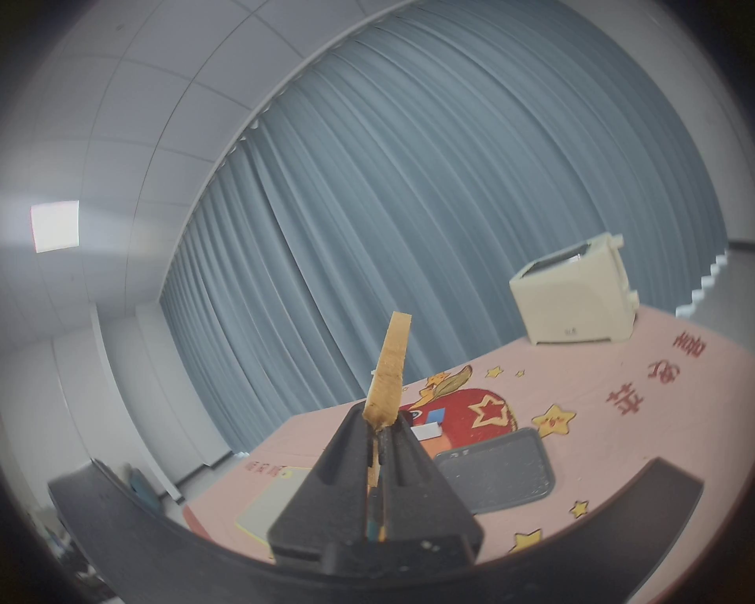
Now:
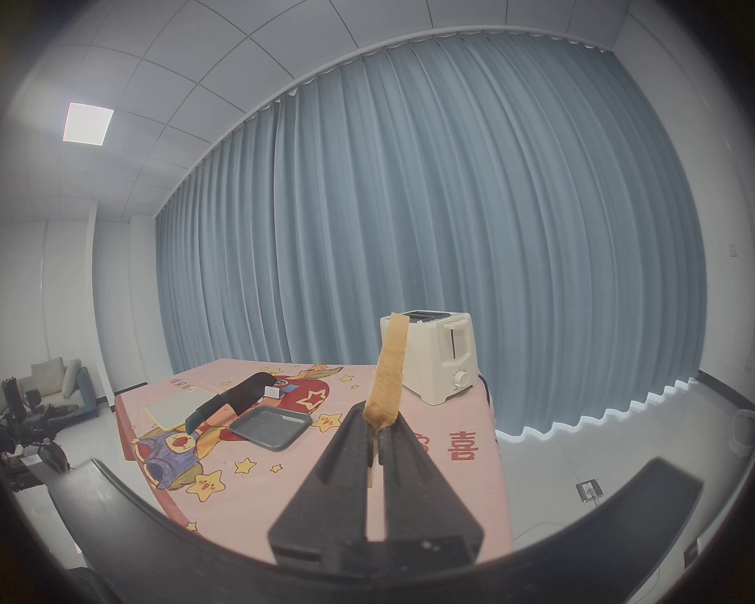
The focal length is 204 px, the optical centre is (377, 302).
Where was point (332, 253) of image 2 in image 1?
[370, 259]
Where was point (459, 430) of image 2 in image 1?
[672, 338]
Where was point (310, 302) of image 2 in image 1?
[364, 320]
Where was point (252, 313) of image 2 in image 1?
[298, 358]
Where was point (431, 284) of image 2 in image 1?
[489, 250]
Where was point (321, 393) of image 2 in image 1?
[490, 401]
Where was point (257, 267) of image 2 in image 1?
[288, 306]
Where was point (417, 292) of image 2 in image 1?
[476, 264]
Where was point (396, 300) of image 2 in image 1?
[458, 280]
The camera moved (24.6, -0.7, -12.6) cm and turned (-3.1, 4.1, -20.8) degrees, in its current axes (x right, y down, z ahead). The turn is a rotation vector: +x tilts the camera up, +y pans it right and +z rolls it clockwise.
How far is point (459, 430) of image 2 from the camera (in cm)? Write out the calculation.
Match in image 1: (672, 338)
Lens distortion: too large to triangulate
Estimated depth ≈ 27.3 cm
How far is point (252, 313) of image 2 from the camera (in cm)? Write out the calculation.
Match in image 1: (298, 358)
Lens distortion: too large to triangulate
Estimated depth ≈ 145.8 cm
